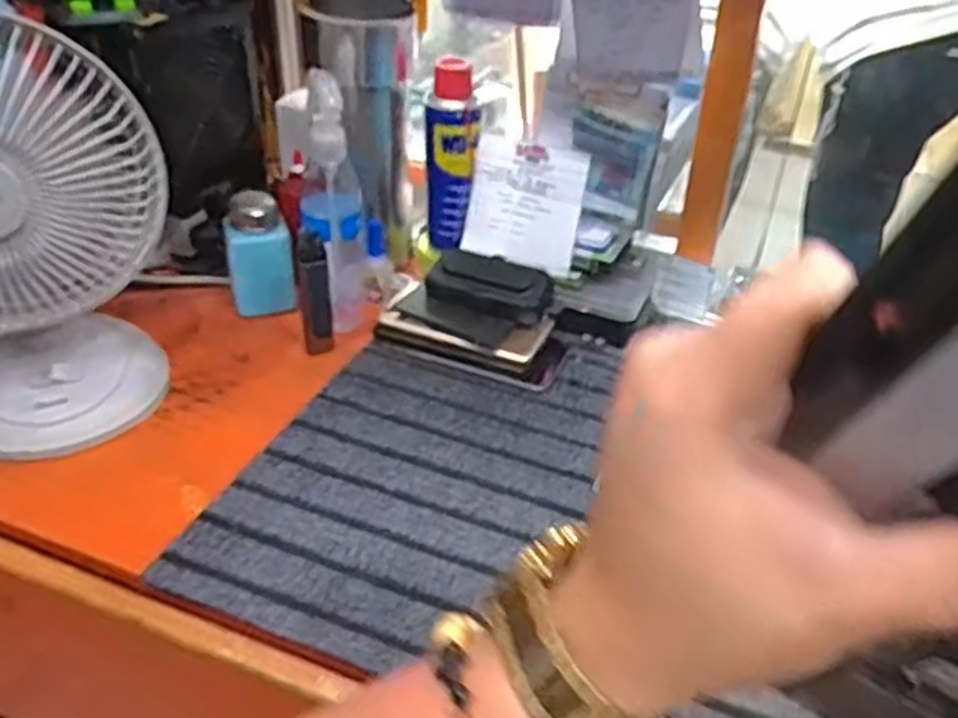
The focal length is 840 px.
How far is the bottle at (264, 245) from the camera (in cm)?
73.0
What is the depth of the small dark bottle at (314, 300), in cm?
69.1
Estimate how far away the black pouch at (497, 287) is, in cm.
70.7
